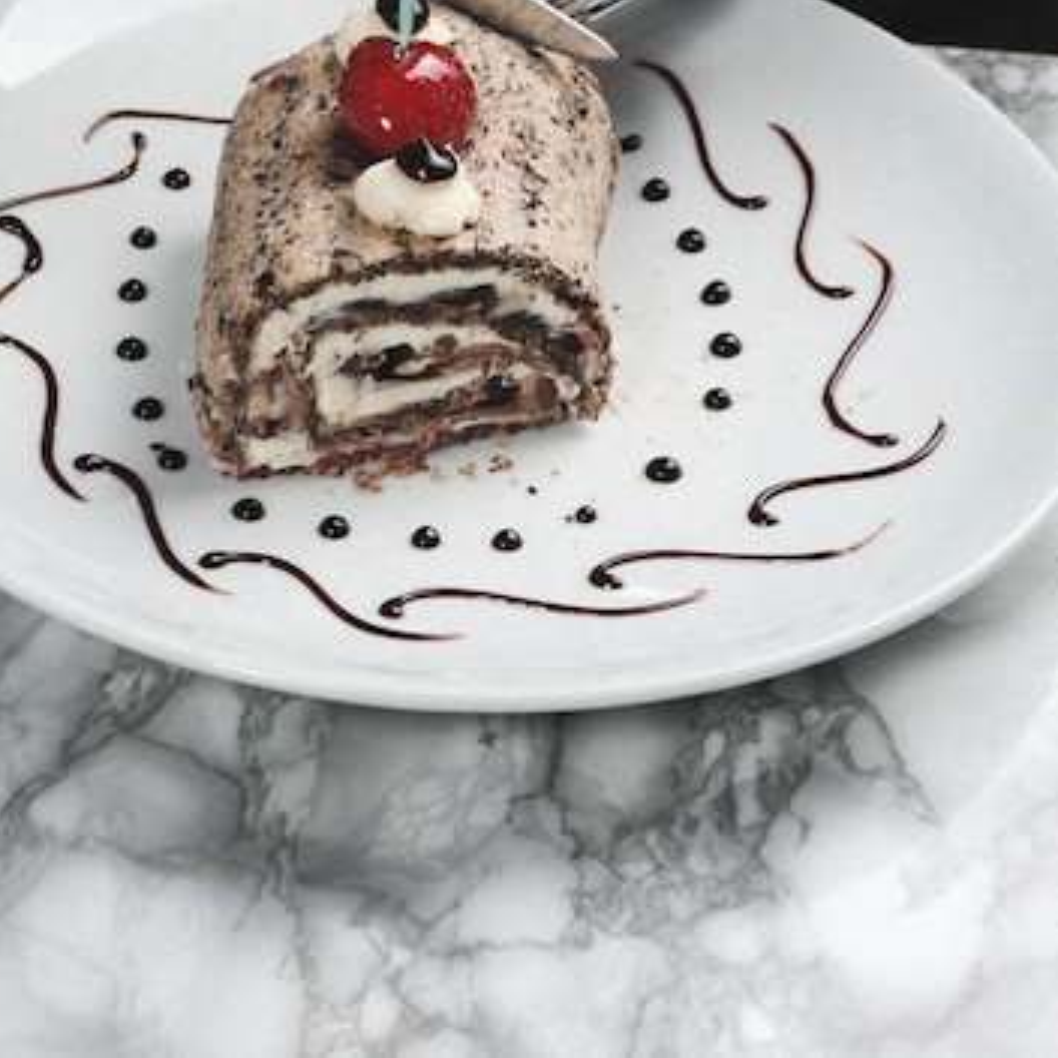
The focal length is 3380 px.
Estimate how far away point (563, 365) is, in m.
0.609
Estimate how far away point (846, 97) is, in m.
0.672
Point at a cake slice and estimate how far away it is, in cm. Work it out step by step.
Position in the image: (392, 284)
Endpoints: (199, 422), (608, 115)
Apparent size = sqrt((608 - 199)^2 + (422 - 115)^2) = 511 px
Physical size ≈ 9.2 cm
Distance from the camera = focal length * physical size / apparent size = 3380 * 9.2 / 511 = 60.9 cm
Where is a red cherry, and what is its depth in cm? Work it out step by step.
Position in the image: (404, 97)
Endpoints: (341, 94), (473, 97)
Apparent size = sqrt((473 - 341)^2 + (97 - 94)^2) = 132 px
Physical size ≈ 2.4 cm
Distance from the camera = focal length * physical size / apparent size = 3380 * 2.4 / 132 = 61.5 cm
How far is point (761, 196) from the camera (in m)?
0.654
